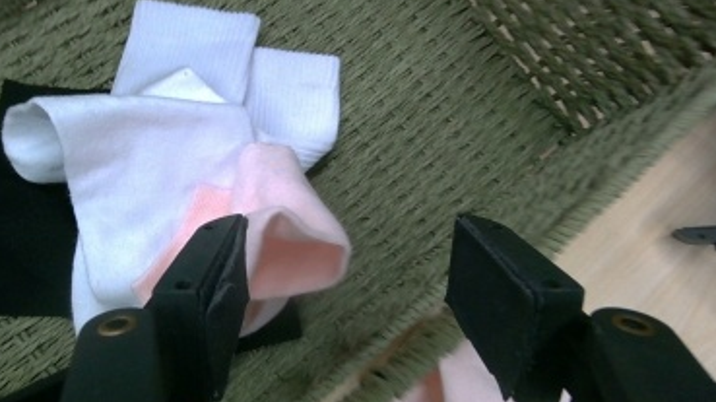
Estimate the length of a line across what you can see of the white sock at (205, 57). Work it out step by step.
Actual span ≈ 6.7 cm
Endpoints: (128, 46), (249, 64)
Span in pixels = sqrt((249 - 128)^2 + (64 - 46)^2) = 122 px
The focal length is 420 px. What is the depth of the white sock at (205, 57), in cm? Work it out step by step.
Distance = focal length * actual span / span in pixels = 420 * 6.7 / 122 = 23.1 cm
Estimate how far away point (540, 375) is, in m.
0.07
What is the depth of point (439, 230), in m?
0.24
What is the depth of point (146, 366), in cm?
5.7
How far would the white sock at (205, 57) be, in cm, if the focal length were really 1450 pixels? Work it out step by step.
Distance = focal length * actual span / span in pixels = 1450 * 6.7 / 122 = 79.6 cm
